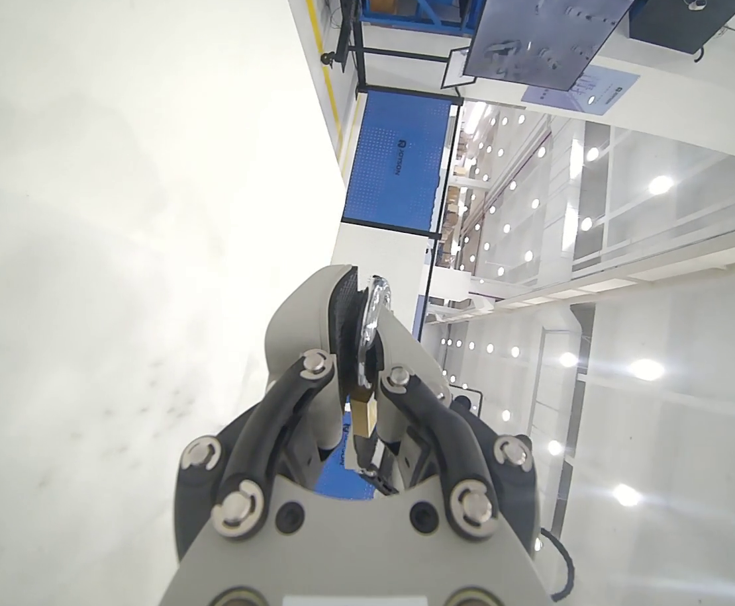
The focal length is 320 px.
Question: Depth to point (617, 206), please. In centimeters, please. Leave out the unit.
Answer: 547.7

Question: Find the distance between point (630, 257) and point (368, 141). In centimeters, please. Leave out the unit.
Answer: 499.1

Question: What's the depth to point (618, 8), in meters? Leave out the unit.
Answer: 1.592

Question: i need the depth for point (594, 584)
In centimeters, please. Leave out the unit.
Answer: 461.6

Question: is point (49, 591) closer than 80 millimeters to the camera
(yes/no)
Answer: no

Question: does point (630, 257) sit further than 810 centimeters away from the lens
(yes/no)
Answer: no

